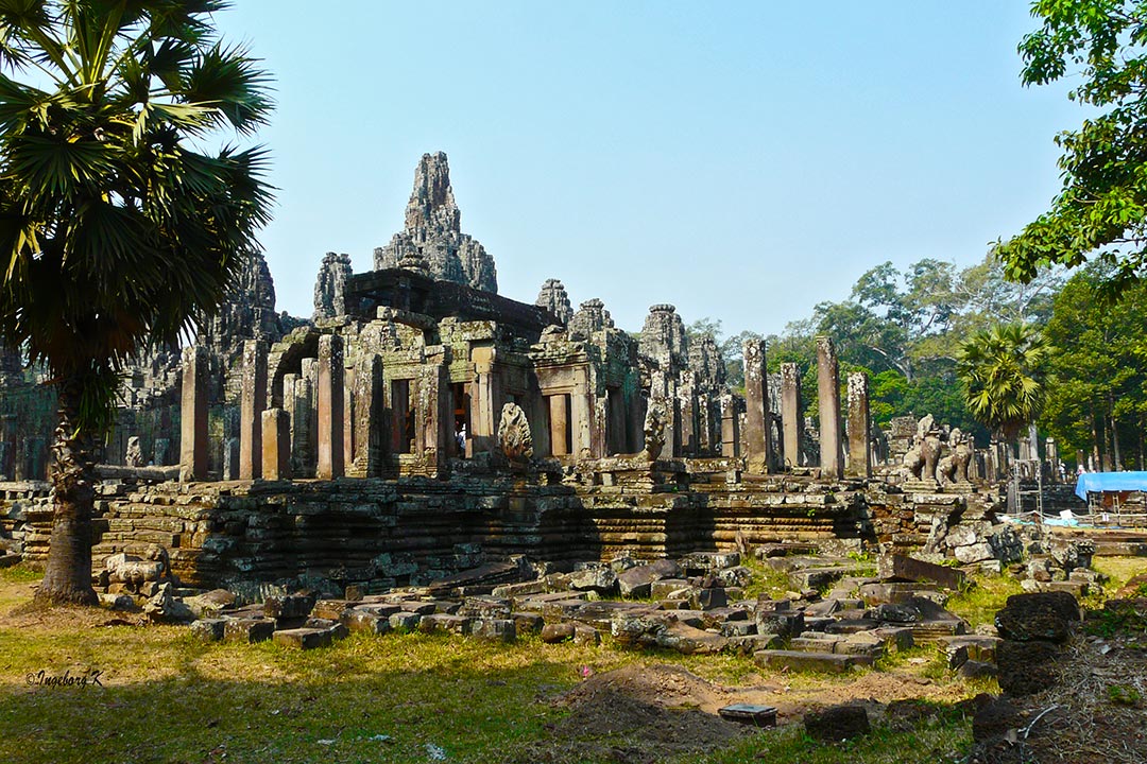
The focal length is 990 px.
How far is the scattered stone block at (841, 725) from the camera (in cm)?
508.2
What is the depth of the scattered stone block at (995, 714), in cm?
422.7
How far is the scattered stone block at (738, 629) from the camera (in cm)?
837.5
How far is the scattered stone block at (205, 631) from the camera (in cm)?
902.3
